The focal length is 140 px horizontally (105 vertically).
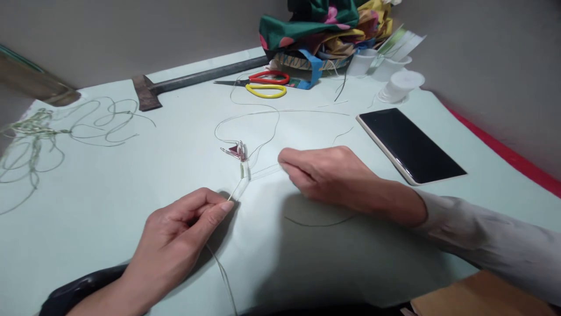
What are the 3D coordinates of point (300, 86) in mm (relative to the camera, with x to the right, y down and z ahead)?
(56, -197, 288)

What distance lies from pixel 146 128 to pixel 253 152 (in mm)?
216

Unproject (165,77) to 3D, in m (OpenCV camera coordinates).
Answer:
(-0.239, -0.235, 0.304)

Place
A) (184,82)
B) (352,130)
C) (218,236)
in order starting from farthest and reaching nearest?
(184,82), (352,130), (218,236)

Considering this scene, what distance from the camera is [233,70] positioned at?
0.307 meters

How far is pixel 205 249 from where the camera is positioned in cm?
16.4

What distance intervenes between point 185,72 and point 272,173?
35.4 cm

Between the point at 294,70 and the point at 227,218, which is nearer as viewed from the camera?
the point at 227,218

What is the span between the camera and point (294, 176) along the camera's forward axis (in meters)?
0.156

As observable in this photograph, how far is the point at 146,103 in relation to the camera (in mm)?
274

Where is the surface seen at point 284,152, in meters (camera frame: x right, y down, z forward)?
(0.012, -0.008, 0.148)

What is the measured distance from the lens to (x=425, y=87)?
10.65 inches

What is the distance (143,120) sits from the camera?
0.266m

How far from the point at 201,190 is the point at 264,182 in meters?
0.082

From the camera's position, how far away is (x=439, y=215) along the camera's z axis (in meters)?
0.118

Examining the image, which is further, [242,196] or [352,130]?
[352,130]

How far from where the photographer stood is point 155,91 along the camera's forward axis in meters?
0.285

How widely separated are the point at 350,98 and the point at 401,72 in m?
0.080

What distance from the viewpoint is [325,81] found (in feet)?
0.960

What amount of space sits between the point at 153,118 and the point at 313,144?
31.0 cm

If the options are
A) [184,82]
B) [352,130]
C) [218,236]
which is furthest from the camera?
[184,82]

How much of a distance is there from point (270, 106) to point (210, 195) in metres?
0.227
